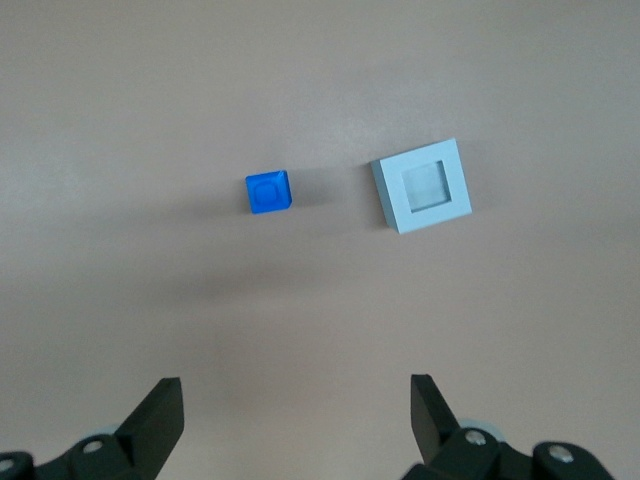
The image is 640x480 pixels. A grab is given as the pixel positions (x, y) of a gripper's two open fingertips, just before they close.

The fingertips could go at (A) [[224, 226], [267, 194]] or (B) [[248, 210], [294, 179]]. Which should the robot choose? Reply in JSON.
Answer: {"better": "B", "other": "finger_hits_object"}

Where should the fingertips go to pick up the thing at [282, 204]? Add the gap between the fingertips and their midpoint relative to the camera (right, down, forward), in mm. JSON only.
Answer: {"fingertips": [[243, 196], [296, 187]], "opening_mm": 67, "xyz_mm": [-68, -60, 479]}

